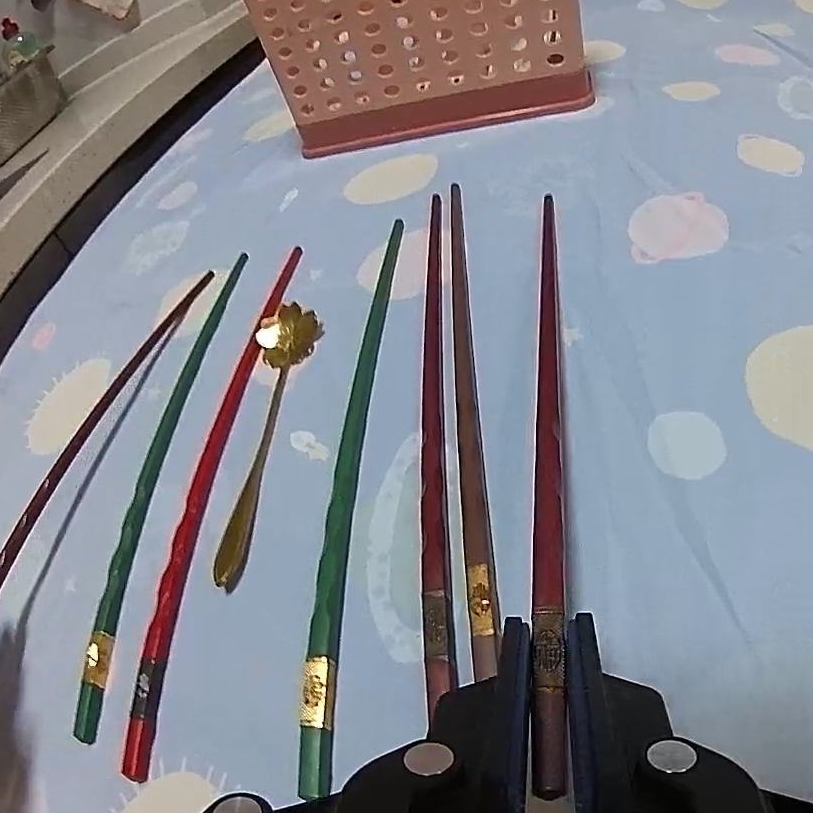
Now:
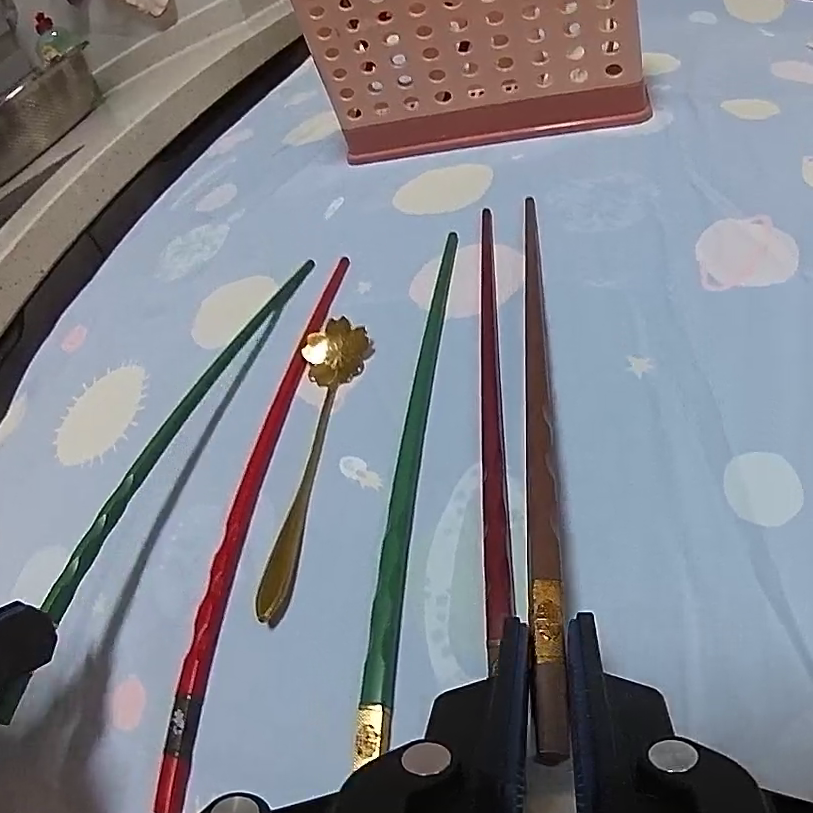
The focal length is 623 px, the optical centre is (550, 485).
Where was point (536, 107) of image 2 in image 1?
[481, 97]
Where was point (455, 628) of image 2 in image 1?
[395, 584]
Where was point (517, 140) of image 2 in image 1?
[463, 130]
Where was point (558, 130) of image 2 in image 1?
[503, 118]
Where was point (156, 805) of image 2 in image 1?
[123, 766]
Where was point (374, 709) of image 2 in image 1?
[320, 661]
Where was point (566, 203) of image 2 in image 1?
[506, 188]
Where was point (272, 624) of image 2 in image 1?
[228, 589]
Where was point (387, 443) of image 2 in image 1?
[334, 417]
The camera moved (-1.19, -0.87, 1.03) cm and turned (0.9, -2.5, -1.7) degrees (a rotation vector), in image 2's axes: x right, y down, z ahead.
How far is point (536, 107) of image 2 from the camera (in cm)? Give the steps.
In image 1: (481, 97)
Lens distortion: too large to triangulate
Depth ≈ 29.4 cm
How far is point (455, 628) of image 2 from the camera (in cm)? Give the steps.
In image 1: (395, 584)
Lens distortion: small
Without the rotation = (395, 584) rotated by (-0.9, 2.5, 1.7) degrees = (420, 589)
Disparity in y = 589 - 628 = -39 px
Pixels from centre = 589 - 485 = 104 px
Depth = (focal length * move down - pixels from centre * move ahead) / disparity = (623 * (-0.87) - 104 * 1.03) / (-39) = (-542.01 - 107.12) / (-39) = -649.13 / (-39) = 16.6 cm
